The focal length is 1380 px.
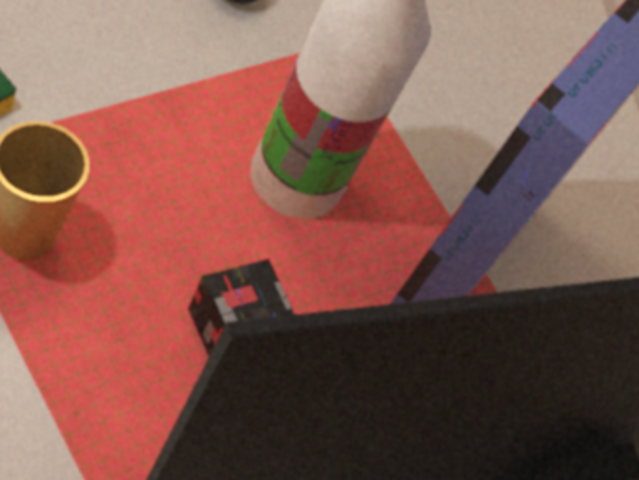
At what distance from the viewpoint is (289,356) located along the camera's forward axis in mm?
609

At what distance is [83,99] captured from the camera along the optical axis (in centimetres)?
124.3

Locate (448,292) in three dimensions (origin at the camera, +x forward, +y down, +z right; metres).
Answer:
(1.161, 0.045, 0.109)

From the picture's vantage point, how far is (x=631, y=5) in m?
1.04

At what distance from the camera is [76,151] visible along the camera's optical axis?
1.09m

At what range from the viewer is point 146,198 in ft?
3.97

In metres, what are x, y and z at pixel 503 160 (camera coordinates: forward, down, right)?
(1.021, -0.059, 0.137)

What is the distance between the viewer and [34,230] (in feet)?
3.60

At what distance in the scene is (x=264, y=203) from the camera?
124.3 centimetres

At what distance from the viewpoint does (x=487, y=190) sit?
3.454 ft

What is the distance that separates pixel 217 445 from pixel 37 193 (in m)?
0.52

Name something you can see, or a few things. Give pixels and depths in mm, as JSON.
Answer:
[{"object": "bottle", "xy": [344, 83], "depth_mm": 1081}, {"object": "box", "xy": [552, 138], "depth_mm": 978}, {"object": "monitor", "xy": [510, 438], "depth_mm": 814}]

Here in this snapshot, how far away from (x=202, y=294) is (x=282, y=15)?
14.02 inches
